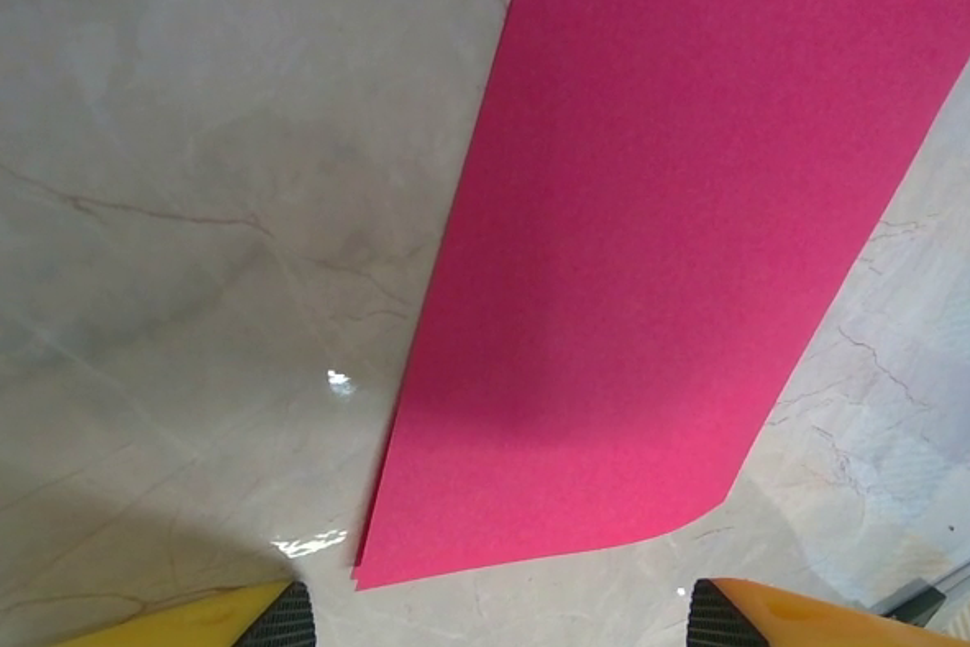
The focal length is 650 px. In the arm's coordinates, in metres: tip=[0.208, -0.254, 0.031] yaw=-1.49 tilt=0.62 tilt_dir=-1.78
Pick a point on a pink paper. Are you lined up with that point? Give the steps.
Pink paper: at (696, 138)
Going straight down, the gripper lands at: (439, 535)
Gap right in the picture ≈ 0.043 m
Gap up in the picture ≈ 0.057 m
Picture right, in the arm's axes = (cos(yaw), sin(yaw)) = (cos(-1.49), sin(-1.49)) = (0.081, -0.997)
Picture up, in the arm's axes = (-sin(yaw), cos(yaw)) = (0.997, 0.081)
Move = gap right * picture right + gap up * picture up = 0.043 * (0.081, -0.997) + 0.057 * (0.997, 0.081) = (0.060, -0.038) m
Goal = tip + move = (0.208, -0.254) + (0.060, -0.038) = (0.268, -0.292) m
Distance to move = sqrt(0.060^2 + (-0.038)^2) = 0.071 m
Lined up (within 0.02 m)? 0.071 >= 0.02, so no
